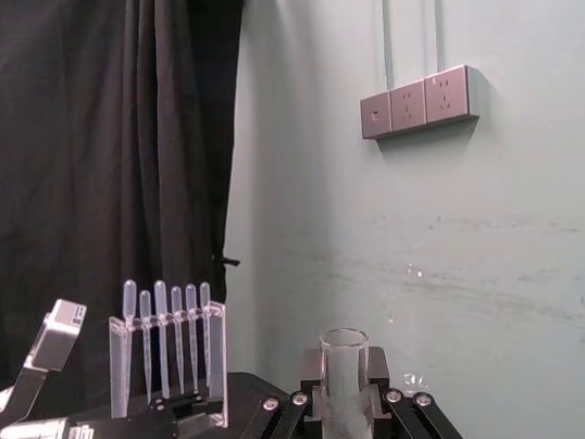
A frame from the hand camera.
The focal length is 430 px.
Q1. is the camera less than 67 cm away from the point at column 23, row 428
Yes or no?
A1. yes

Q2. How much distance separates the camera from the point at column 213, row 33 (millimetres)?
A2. around 1228 mm

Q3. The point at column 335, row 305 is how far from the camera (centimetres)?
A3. around 108.4 cm

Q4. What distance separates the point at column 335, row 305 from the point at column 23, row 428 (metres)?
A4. around 0.775 m

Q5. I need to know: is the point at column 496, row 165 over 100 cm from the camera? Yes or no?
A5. no

